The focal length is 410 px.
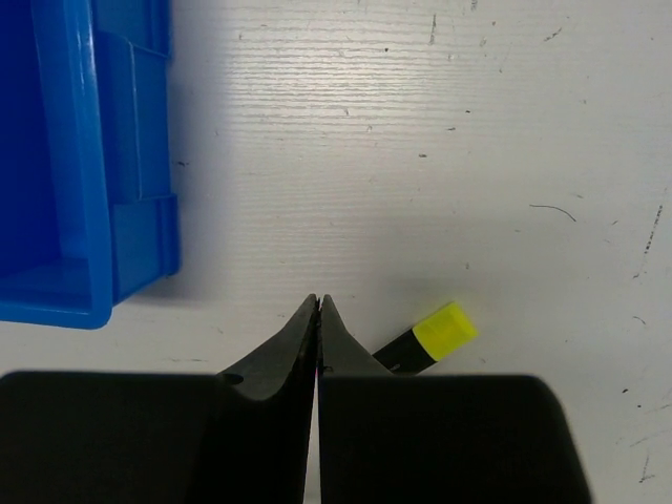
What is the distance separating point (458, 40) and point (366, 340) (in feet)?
0.622

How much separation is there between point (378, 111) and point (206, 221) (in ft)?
0.424

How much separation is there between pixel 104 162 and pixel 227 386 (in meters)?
0.178

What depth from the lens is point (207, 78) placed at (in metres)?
0.247

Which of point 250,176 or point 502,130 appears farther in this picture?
point 250,176

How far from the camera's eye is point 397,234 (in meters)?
0.257

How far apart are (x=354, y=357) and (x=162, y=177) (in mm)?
207

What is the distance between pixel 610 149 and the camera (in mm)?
232

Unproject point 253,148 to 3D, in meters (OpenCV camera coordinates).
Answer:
(-0.051, -0.068, 0.254)

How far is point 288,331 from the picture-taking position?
0.108 meters

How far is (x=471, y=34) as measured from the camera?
0.225 m

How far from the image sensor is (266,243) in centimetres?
26.8

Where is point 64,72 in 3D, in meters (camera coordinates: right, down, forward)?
(-0.168, -0.114, 0.251)

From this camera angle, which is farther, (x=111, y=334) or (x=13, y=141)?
(x=111, y=334)

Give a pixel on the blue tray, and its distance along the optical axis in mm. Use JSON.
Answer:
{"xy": [66, 158], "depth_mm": 264}

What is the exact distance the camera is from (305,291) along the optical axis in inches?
10.77

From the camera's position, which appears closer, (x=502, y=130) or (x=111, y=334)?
(x=502, y=130)

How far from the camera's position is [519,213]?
246 millimetres
